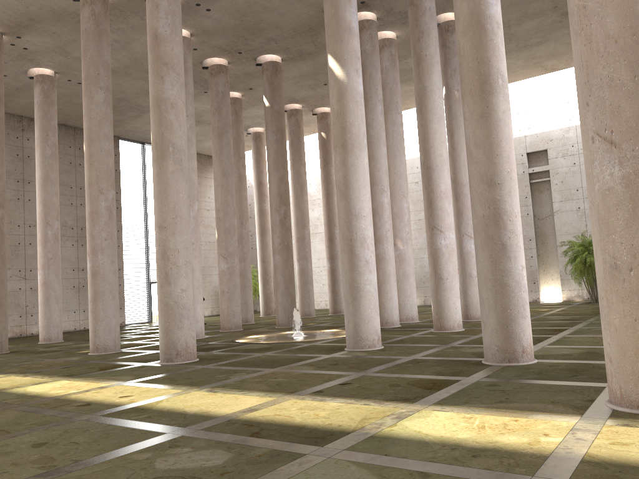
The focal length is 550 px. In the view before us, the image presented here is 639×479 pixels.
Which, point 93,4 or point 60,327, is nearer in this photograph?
point 93,4

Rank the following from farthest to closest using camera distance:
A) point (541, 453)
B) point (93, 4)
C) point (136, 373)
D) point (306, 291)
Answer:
point (306, 291) → point (93, 4) → point (136, 373) → point (541, 453)

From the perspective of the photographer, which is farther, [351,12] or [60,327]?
[60,327]

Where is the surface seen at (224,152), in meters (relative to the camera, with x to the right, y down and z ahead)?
(-3.62, -3.34, 21.22)

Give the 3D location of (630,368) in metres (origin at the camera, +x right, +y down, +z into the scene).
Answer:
(3.16, 1.31, 5.62)

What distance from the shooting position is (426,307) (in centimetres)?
2918

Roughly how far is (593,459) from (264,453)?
2710mm

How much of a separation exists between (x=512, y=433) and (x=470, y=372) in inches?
137

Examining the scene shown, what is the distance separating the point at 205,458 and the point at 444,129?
12753 millimetres

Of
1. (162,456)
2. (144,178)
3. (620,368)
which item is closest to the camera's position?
(162,456)

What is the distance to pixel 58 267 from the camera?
2107 cm

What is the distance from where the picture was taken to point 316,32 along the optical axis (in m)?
19.8

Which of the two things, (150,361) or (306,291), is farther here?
(306,291)

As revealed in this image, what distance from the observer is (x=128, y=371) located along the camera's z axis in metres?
11.2

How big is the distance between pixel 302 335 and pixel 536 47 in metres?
15.2

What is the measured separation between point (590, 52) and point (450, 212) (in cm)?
963

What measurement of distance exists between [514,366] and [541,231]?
65.4 ft

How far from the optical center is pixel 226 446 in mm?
5278

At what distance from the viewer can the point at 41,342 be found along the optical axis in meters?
20.6

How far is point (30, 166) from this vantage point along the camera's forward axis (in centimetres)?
2664

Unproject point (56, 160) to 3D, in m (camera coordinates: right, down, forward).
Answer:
(-10.18, -3.06, 21.43)

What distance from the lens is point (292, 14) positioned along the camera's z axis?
60.2ft

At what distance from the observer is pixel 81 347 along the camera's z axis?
17.6m
